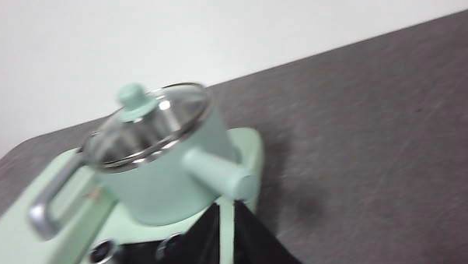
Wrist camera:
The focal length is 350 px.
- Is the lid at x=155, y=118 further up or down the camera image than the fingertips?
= up
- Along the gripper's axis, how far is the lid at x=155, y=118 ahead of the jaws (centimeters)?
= 25.6
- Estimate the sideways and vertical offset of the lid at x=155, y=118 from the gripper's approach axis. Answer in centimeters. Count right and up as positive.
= [-7.6, -5.5]
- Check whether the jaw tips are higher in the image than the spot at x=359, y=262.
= yes
